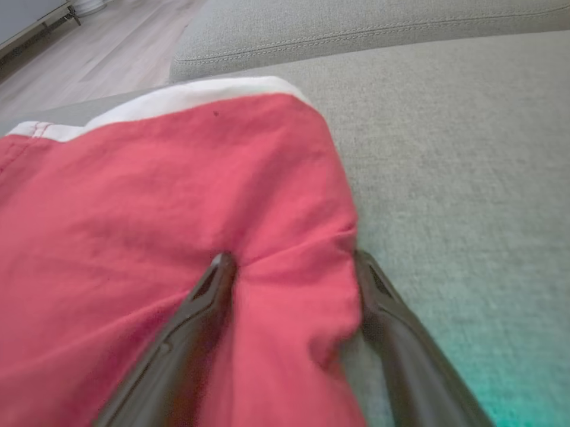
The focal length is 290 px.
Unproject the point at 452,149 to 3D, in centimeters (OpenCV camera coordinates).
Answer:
(7.2, -2.8, 12.7)

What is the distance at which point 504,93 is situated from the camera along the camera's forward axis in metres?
0.152

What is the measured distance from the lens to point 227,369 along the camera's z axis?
79 millimetres

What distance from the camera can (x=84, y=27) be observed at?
2223 mm

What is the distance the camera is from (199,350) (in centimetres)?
7.6

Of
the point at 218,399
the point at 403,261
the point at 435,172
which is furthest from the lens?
the point at 435,172

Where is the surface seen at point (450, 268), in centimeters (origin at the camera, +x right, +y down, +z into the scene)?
(5.2, 1.8, 9.1)

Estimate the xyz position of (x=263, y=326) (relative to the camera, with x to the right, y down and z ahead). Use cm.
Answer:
(-0.6, 3.2, 8.1)

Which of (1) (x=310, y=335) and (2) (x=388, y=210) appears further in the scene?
(2) (x=388, y=210)

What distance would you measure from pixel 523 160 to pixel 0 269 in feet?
0.645

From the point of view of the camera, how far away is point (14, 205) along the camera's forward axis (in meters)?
0.115

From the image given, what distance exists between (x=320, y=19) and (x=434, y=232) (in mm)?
370

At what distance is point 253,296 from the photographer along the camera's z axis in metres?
0.091

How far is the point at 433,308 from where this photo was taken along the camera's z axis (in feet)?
0.274

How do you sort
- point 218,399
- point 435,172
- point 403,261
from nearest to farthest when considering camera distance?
point 218,399, point 403,261, point 435,172

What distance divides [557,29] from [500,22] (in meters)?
0.071

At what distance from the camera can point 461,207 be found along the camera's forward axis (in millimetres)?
106

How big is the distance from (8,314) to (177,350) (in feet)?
0.200

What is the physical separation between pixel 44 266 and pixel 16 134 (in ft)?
0.304

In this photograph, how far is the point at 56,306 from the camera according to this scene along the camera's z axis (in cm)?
8.5

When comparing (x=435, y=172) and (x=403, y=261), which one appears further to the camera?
(x=435, y=172)

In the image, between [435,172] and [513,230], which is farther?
[435,172]

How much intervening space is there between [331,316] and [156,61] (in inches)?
64.20
